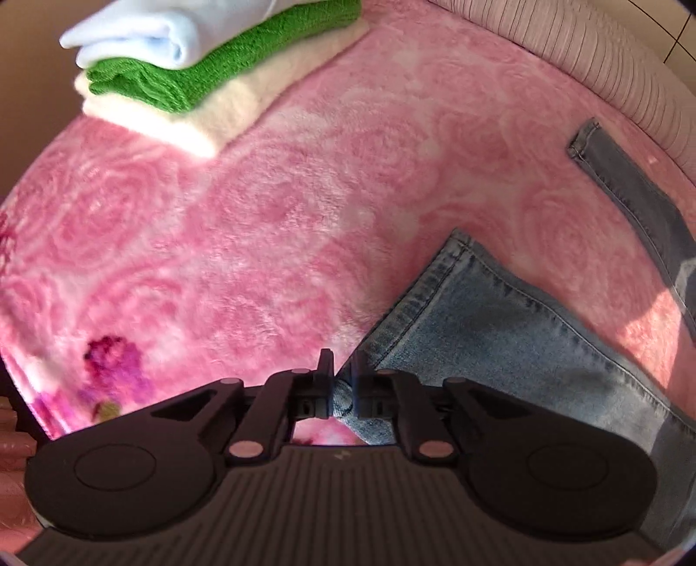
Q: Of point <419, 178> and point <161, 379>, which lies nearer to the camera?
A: Point <161, 379>.
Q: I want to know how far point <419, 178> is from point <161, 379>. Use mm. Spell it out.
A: Two hundred thirty-seven millimetres.
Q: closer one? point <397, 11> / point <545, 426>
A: Point <545, 426>.
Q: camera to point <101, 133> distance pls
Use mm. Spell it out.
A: Two hundred fifty-six millimetres.
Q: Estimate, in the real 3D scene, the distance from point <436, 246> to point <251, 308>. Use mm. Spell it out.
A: One hundred thirty-three millimetres.
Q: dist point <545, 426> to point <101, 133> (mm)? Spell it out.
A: Four hundred thirteen millimetres.
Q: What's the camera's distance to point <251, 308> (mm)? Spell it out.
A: One hundred ninety-nine millimetres.
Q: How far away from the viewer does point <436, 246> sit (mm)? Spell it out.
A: Two hundred twenty-four millimetres.
